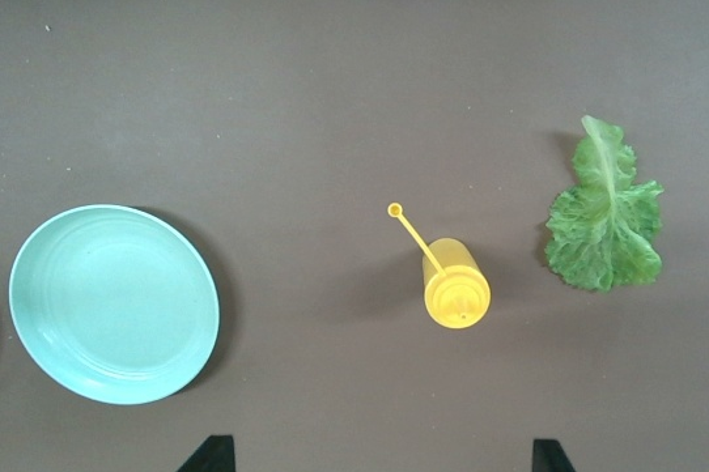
Which image direction, left or right, takes a centred tool toward the green lettuce leaf? -> right
If the image were rotated 180 degrees, which side of the green lettuce leaf would the yellow squeeze bottle at (458,293) be on, right or left? -> right
Is the mint-green plate at (114,297) more or less of a hazard to an arm working on the left side of the view than to one on the right? -> more
